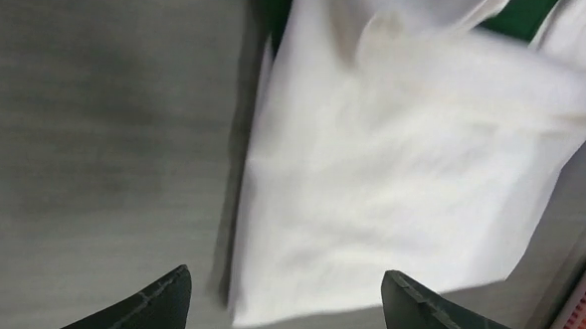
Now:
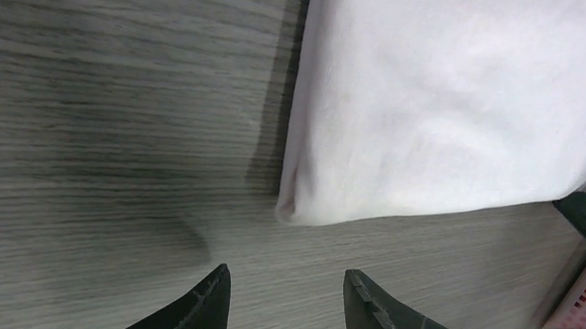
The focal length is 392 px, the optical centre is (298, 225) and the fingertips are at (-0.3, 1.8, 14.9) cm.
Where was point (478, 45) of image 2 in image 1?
[372, 199]
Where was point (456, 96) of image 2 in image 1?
[359, 233]
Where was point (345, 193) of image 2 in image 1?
[271, 306]
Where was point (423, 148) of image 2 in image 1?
[333, 270]
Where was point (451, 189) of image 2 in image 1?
[364, 293]
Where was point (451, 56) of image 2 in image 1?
[350, 209]
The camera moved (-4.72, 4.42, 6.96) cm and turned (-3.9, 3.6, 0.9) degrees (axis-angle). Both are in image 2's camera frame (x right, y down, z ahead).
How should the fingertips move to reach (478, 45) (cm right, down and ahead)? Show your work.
In image 1: (372, 199)
Lens distortion: small
With the camera's turn undone = (372, 199) rotated by (3.9, -3.6, -0.9) degrees = (347, 171)
Shift in x = 347 - 478 = -131 px
Pixels from centre = 347 - 298 = 49 px
Depth = (focal length × move right - pixels from centre × move ahead) / shift = (392 × (-4.72) - 49 × 6.96) / (-131) = (-1850.24 - 341.04) / (-131) = -2191.28 / (-131) = 16.7 cm
Right of the camera ≈ 7.8 cm
Down from the camera ≈ -7.8 cm
From the fingertips = (right, down, depth) - fingertips = (7.8, -7.8, 16.7) - (-0.3, 1.8, 14.9) = (8.1, -9.6, 1.8) cm
Would the fingertips close on that exact spot? no
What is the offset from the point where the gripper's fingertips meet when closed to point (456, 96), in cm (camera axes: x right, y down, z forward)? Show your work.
In image 1: (359, 233)
Lens distortion: small
With the camera's turn undone = (359, 233) rotated by (3.9, -3.6, -0.9) degrees = (334, 206)
Shift in x = 334 - 456 = -122 px
Pixels from centre = 334 - 298 = 36 px
Depth = (focal length × move right - pixels from centre × move ahead) / shift = (392 × (-4.72) - 36 × 6.96) / (-122) = (-1850.24 - 250.56) / (-122) = -2100.8 / (-122) = 17.2 cm
Right of the camera = (x - centre x) × depth / focal length = (456 - 298) × 17.2 / 392 = 6.9 cm
Down from the camera = (y - centre y) × depth / focal length = (96 - 225) × 17.2 / 392 = -5.7 cm
From the fingertips = (right, down, depth) - fingertips = (6.9, -5.7, 17.2) - (-0.3, 1.8, 14.9) = (7.2, -7.5, 2.3) cm
Would the fingertips close on that exact spot? no
